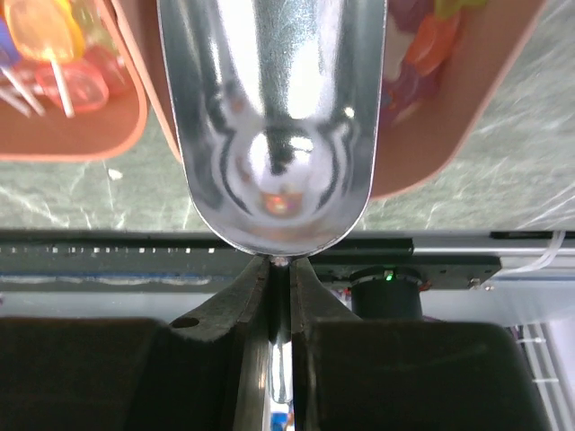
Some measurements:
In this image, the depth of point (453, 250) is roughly 30.1 centimetres.
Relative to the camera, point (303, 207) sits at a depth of 10.6 centimetres.
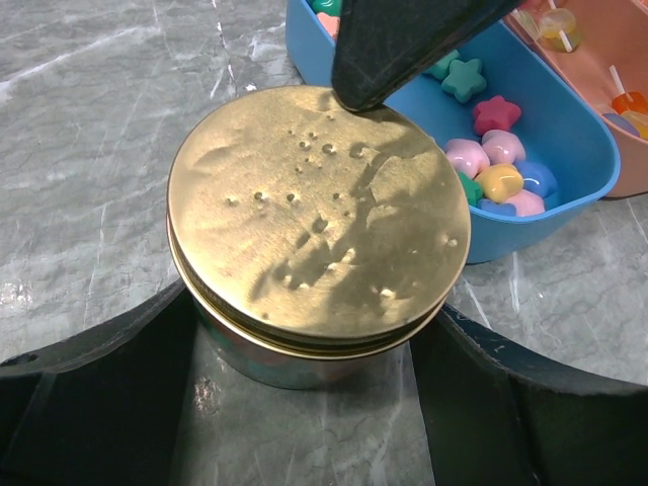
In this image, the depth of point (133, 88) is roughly 20.3 centimetres.
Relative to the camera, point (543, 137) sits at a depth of 20.2 centimetres.
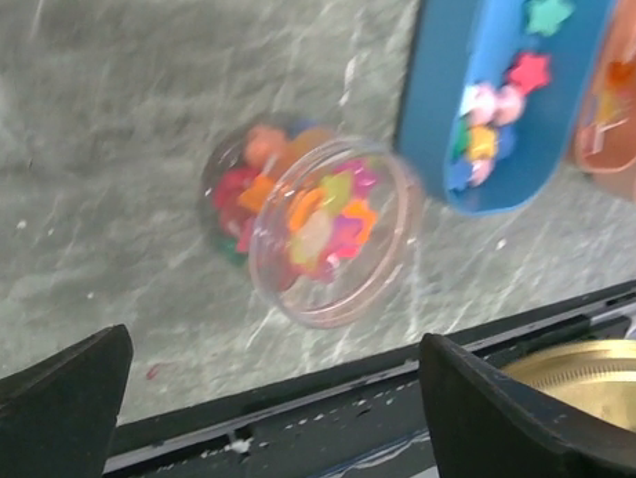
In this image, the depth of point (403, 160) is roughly 29.9 centimetres.
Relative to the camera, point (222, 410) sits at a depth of 31.4 centimetres.
